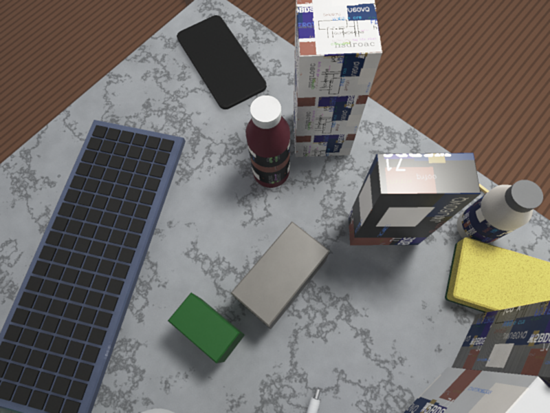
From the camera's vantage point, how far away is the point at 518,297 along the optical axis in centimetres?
44.5

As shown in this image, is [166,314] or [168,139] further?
[168,139]

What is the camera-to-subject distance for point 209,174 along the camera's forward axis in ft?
1.76

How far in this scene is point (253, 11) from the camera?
1607 mm

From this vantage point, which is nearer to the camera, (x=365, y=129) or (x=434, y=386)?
(x=434, y=386)

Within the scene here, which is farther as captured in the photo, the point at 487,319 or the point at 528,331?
the point at 487,319

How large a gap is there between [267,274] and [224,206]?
0.418 feet

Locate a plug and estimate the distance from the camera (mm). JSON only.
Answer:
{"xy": [314, 402], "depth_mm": 432}

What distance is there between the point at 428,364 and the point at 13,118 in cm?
159.4

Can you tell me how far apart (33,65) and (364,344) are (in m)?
1.65

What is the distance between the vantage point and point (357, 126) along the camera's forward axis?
1.548 ft

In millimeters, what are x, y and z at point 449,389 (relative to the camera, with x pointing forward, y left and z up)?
(389, -168, -176)

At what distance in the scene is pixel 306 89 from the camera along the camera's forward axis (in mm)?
402

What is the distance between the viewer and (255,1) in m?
1.62

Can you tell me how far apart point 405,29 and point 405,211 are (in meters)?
1.41

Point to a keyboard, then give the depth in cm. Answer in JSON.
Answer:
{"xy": [85, 270], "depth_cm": 48.3}

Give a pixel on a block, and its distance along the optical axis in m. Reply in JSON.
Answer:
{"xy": [280, 274], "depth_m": 0.432}

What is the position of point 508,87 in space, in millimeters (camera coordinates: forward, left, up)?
(1457, -839, 429)

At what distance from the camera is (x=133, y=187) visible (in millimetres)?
518

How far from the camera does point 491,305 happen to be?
0.44m
